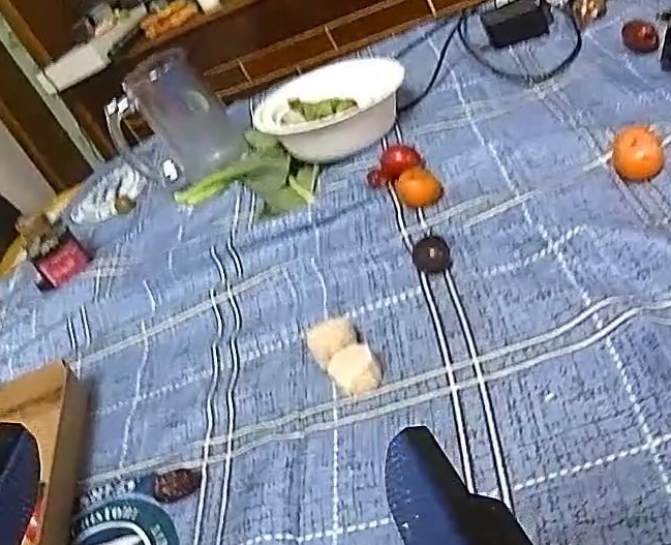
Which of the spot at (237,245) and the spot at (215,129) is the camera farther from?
The spot at (215,129).
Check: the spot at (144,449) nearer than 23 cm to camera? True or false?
False.
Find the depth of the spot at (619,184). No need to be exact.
Around 40 cm.
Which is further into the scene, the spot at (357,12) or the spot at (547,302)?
The spot at (357,12).
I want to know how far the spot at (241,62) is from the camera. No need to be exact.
Around 120 cm.
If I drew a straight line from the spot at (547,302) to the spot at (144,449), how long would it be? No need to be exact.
Around 28 cm.
